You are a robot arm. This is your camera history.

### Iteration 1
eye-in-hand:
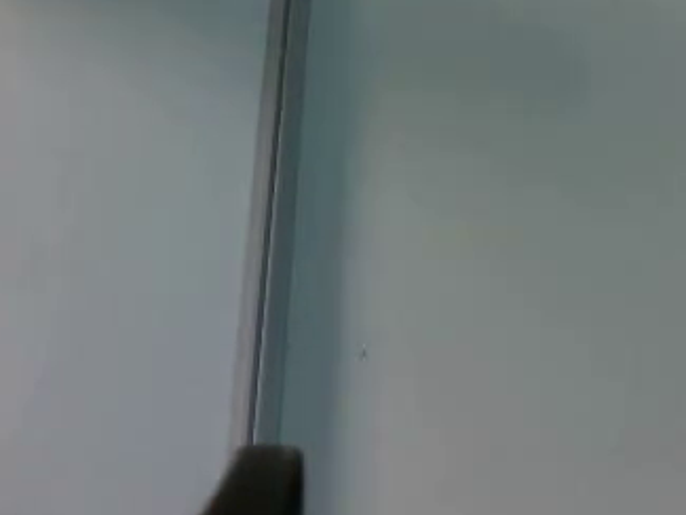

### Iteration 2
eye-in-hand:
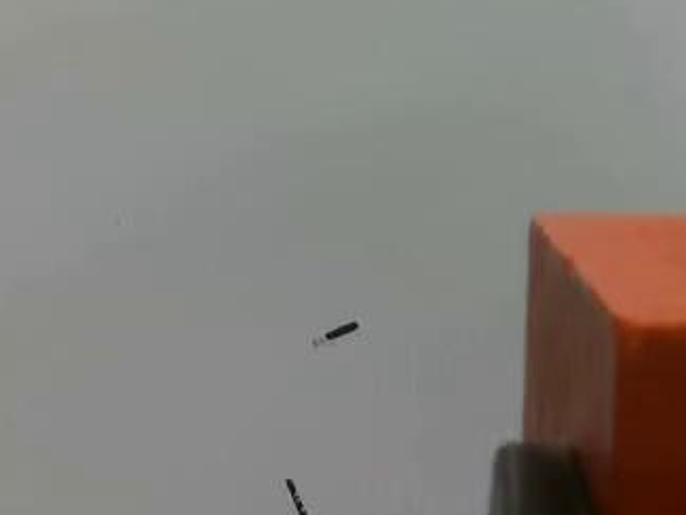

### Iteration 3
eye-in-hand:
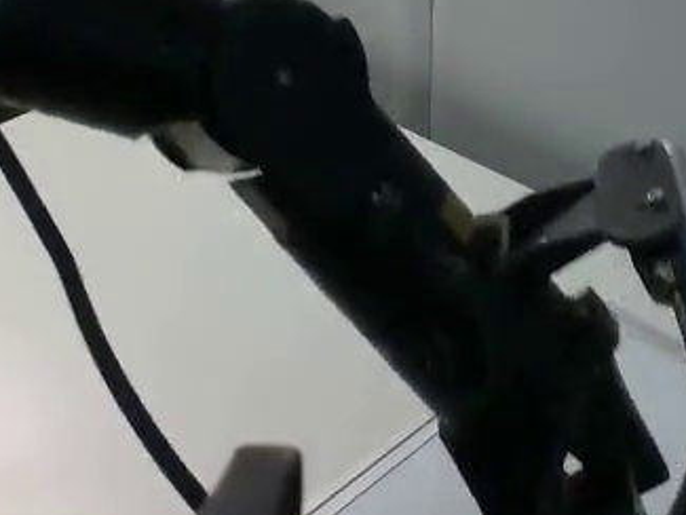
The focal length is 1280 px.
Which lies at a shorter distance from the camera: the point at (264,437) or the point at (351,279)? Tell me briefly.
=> The point at (351,279) is nearer.
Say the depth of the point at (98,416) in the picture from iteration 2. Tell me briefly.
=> I'd estimate 34.3 cm.
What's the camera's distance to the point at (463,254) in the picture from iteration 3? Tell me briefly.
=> 42.1 cm, roughly.
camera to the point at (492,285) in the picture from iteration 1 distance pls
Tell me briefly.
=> 45.7 cm, roughly.
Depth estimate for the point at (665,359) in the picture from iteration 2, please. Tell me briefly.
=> 9.3 cm.
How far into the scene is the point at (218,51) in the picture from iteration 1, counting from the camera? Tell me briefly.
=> Approximately 53.0 cm.
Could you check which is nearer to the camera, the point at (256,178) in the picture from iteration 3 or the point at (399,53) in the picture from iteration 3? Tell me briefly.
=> The point at (256,178) in the picture from iteration 3, it seems.
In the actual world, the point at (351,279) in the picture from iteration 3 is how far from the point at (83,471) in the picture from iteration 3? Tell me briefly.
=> Around 37.9 cm.
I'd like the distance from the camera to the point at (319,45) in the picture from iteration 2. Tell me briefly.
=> It's about 36.2 cm away.
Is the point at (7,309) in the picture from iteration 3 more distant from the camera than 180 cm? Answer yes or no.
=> no
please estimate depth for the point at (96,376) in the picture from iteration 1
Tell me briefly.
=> 43.8 cm.
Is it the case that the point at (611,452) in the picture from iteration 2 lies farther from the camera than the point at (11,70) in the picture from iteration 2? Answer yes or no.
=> no
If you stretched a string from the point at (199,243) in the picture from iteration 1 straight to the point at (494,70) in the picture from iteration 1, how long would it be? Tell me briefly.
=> Just about 14.6 cm.
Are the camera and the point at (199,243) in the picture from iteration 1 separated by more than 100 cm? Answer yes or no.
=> no
